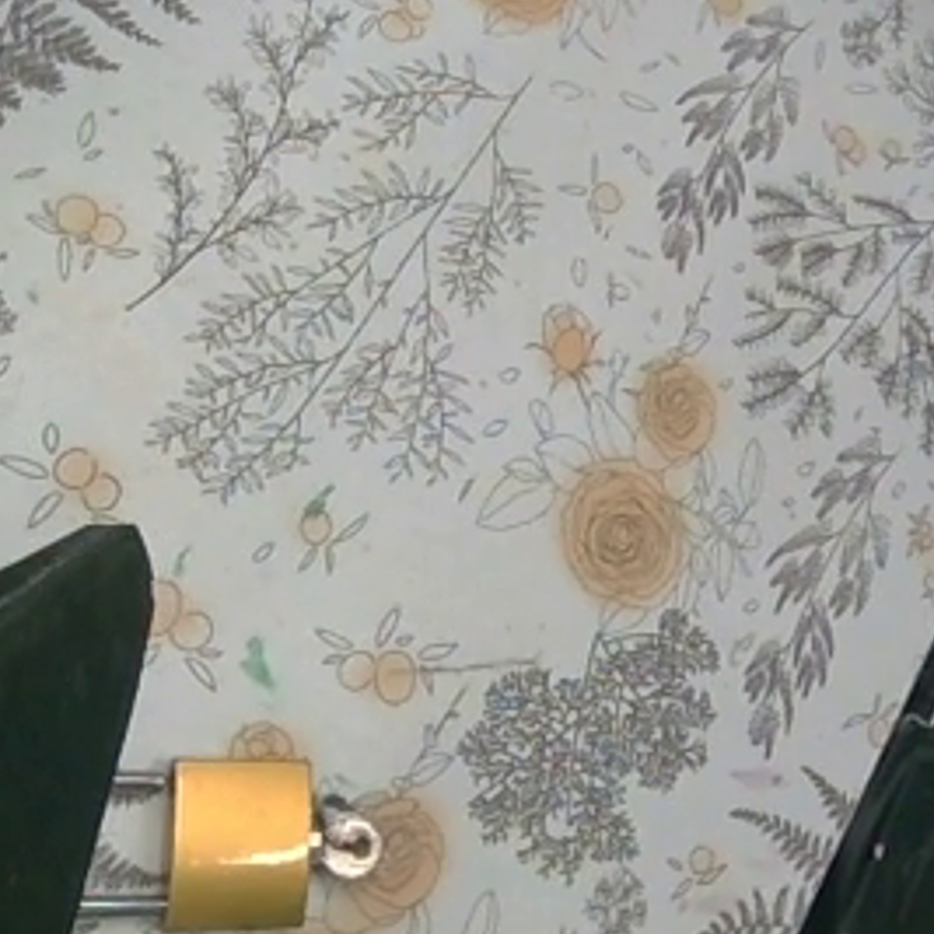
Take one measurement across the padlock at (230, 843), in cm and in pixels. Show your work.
True size ~ 3.6 cm
Endpoints: (230, 760), (230, 928)
Size in the image = 928 - 760 = 168 px
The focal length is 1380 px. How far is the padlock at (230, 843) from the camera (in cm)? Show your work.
Distance = focal length * true size / size in the image = 1380 * 3.6 / 168 = 29.6 cm
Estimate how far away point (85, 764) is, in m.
0.132
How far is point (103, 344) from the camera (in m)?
0.321
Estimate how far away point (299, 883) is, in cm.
30.4
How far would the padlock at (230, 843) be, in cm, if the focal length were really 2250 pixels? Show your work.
Distance = focal length * true size / size in the image = 2250 * 3.6 / 168 = 48.2 cm
